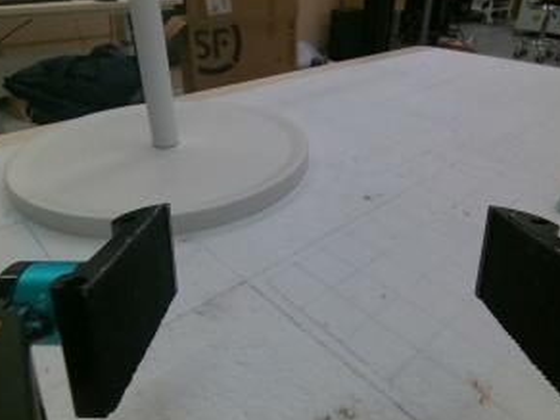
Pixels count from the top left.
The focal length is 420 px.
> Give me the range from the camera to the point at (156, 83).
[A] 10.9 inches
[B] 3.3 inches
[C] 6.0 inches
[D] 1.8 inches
[A]
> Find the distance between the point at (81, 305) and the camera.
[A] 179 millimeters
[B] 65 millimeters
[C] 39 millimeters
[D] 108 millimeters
[B]
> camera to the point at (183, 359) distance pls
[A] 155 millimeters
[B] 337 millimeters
[A]
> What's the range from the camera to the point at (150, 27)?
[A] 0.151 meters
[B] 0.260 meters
[B]
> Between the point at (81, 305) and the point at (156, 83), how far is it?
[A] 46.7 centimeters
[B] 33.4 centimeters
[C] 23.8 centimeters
[C]
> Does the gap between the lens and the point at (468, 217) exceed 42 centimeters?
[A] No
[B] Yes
[A]
